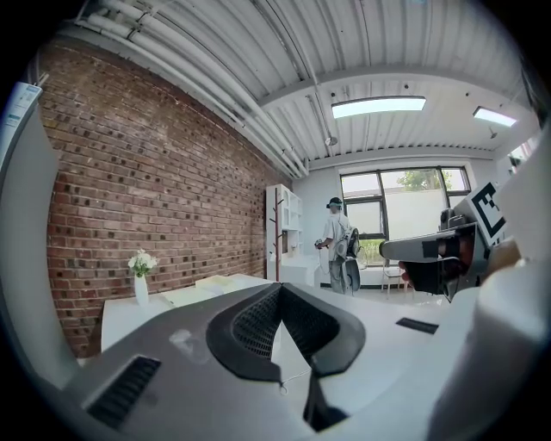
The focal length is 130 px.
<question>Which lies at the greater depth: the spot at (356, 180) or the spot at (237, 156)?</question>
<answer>Of the spot at (356, 180) and the spot at (237, 156), the one with the larger depth is the spot at (356, 180).</answer>
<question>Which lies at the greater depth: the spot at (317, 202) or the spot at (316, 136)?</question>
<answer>Of the spot at (317, 202) and the spot at (316, 136), the one with the larger depth is the spot at (317, 202).</answer>
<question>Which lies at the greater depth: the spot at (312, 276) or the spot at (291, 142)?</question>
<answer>Of the spot at (312, 276) and the spot at (291, 142), the one with the larger depth is the spot at (291, 142).</answer>
